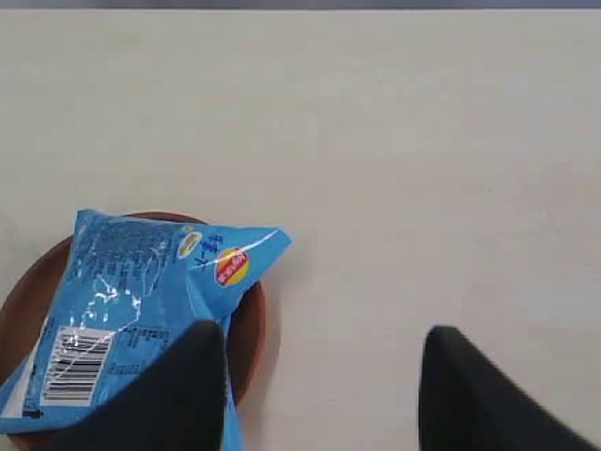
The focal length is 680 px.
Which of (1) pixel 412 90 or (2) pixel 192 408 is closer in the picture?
(2) pixel 192 408

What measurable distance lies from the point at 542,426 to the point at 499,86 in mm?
412

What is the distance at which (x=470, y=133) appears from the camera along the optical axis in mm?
444

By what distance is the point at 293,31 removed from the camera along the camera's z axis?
50.9 cm

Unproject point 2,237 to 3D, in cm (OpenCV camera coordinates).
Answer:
(-18.7, 0.7, 43.1)

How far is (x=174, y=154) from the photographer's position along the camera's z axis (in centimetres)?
45.6

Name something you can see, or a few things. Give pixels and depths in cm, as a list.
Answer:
- saucer (14, 332): 37.8 cm
- blue packet (129, 298): 34.4 cm

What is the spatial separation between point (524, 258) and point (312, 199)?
0.13 m

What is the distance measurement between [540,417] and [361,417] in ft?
0.90

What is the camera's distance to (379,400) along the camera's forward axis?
35.5 centimetres

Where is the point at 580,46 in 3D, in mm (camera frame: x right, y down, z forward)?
(198, -126, 478)

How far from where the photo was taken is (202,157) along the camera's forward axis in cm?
45.2

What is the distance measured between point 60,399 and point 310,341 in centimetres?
12.9

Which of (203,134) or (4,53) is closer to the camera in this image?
(203,134)

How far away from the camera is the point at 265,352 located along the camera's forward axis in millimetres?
375

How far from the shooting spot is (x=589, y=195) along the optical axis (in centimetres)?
41.2

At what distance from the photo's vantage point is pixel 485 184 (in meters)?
0.42
